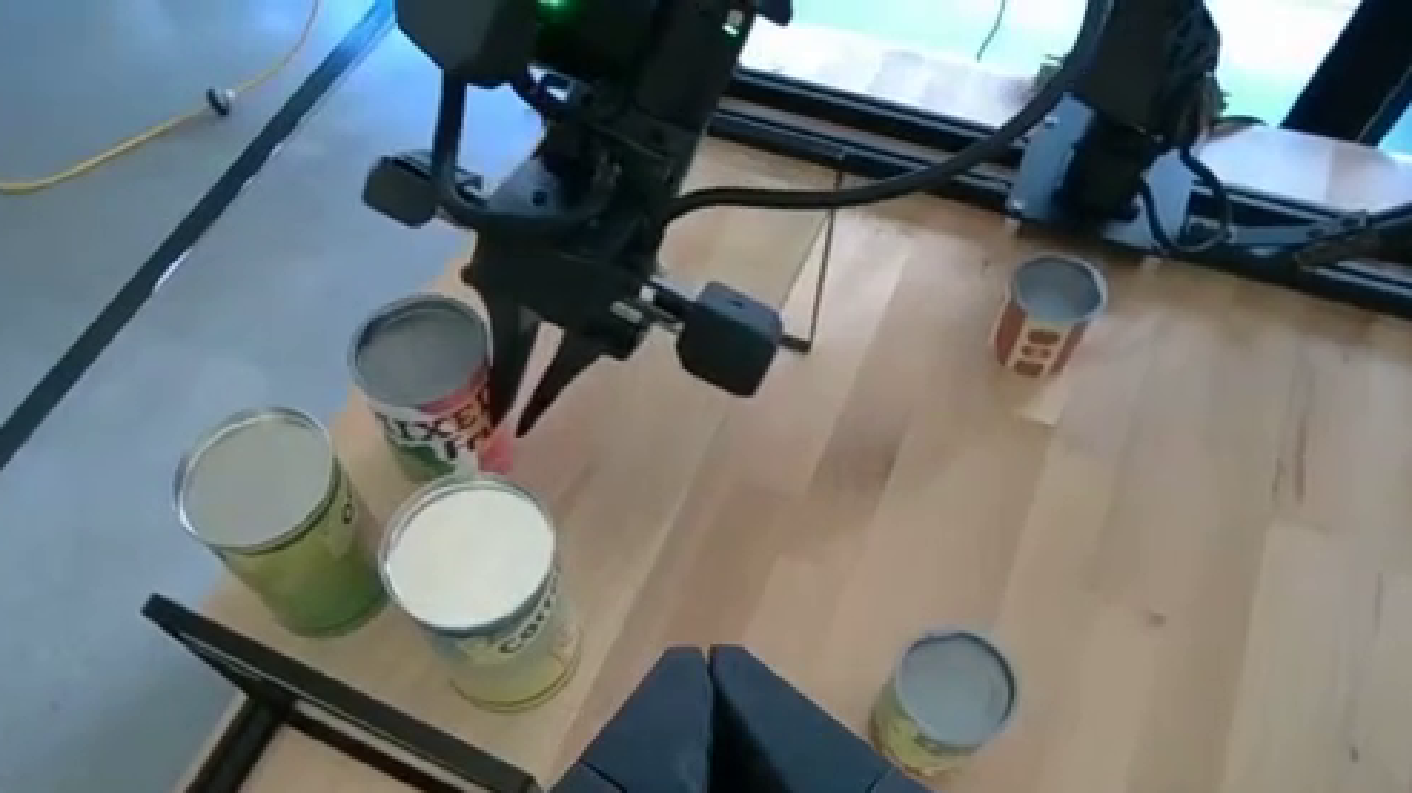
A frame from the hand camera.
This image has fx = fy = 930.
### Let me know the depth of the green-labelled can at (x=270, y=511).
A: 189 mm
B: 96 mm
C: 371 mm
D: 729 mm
C

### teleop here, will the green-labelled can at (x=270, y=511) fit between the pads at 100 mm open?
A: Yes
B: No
A

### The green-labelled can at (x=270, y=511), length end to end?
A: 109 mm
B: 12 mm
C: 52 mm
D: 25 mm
A

